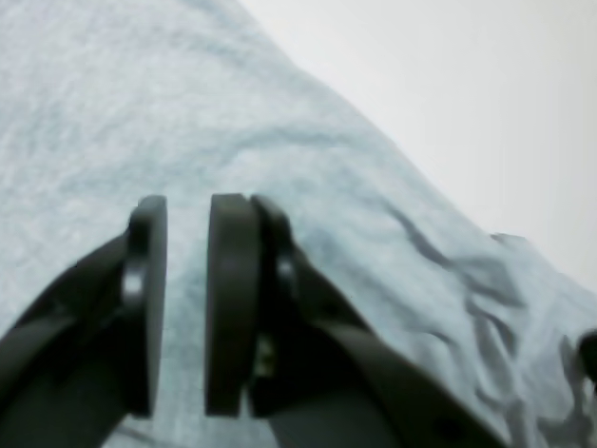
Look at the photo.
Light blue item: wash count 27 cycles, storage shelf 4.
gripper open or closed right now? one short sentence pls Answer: The gripper looks slightly open, with a narrow gap between its fingers.
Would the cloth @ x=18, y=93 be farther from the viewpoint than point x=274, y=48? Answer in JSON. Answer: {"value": false}
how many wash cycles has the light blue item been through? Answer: 27 cycles
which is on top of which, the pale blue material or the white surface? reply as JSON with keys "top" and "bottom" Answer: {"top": "pale blue material", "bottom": "white surface"}
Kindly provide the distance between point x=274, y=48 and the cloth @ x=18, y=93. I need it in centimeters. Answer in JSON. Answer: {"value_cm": 16.2}
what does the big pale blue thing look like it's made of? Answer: Soft fabric
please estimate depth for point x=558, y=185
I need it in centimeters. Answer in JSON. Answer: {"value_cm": 54.1}
